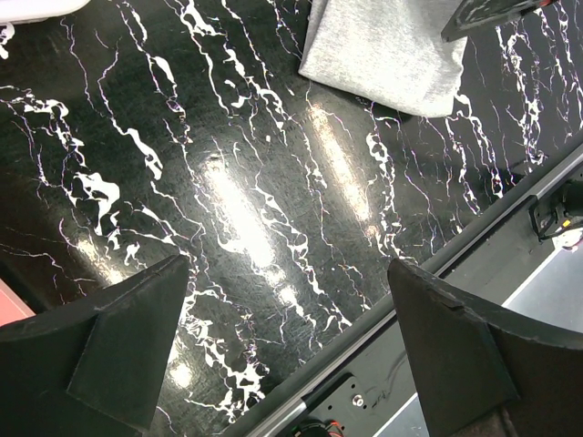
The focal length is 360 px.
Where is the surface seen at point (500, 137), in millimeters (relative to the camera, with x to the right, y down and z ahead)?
(327, -133, 553)

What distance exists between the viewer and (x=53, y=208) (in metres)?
0.309

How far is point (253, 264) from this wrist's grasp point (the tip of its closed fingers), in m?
0.251

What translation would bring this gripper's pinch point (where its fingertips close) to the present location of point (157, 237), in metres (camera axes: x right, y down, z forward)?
(-0.131, -0.004, 0.199)

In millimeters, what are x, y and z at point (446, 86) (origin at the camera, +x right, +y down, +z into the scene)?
(198, -174, 454)

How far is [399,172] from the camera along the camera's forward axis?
1.550 ft

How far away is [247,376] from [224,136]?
0.881 feet

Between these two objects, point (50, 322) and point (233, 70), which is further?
point (233, 70)

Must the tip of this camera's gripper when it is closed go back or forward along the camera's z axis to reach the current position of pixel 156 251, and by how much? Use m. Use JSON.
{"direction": "forward", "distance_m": 0.200}

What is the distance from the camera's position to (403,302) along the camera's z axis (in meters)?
0.135

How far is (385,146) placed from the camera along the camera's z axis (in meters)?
0.459

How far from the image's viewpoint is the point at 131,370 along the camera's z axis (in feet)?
0.323

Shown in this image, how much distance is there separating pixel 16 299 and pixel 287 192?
26.8cm

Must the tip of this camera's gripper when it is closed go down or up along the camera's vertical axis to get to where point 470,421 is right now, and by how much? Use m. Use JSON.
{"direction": "down", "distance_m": 0.029}

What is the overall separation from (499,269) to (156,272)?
0.601 meters

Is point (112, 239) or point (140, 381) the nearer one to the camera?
point (140, 381)

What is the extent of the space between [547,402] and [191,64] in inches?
14.61

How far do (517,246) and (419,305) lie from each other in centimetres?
58.4

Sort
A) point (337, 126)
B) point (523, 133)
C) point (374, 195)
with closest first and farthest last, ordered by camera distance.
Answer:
point (337, 126)
point (374, 195)
point (523, 133)

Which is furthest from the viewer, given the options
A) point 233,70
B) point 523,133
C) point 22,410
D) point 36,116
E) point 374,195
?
point 523,133

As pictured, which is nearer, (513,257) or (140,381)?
(140,381)

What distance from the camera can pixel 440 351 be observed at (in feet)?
0.333

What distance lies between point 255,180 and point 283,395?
26.3 centimetres

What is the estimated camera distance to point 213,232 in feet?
1.222

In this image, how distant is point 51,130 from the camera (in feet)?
0.995

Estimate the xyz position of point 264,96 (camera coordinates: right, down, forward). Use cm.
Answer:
(-3.0, -13.6, 38.3)

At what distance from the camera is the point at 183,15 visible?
0.340 m
